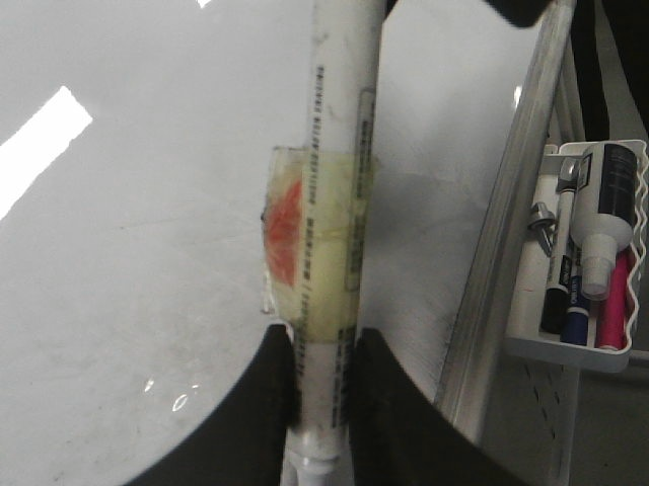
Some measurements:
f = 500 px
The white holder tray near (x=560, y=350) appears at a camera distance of 339 mm.
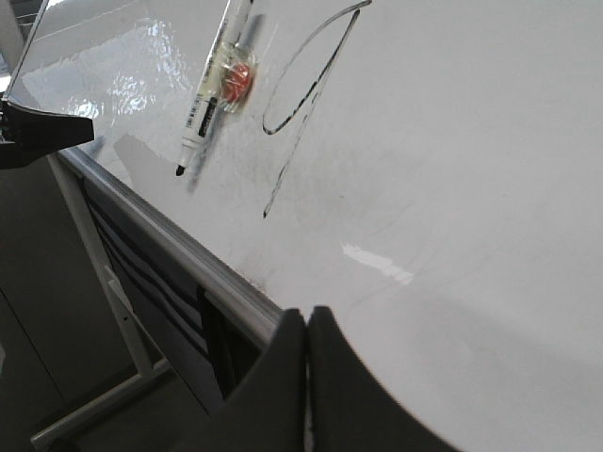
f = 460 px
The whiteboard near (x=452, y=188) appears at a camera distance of 204 mm.
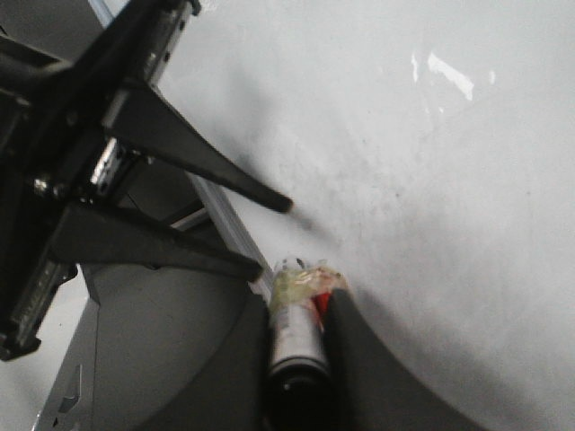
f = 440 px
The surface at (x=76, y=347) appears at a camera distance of 413 mm.
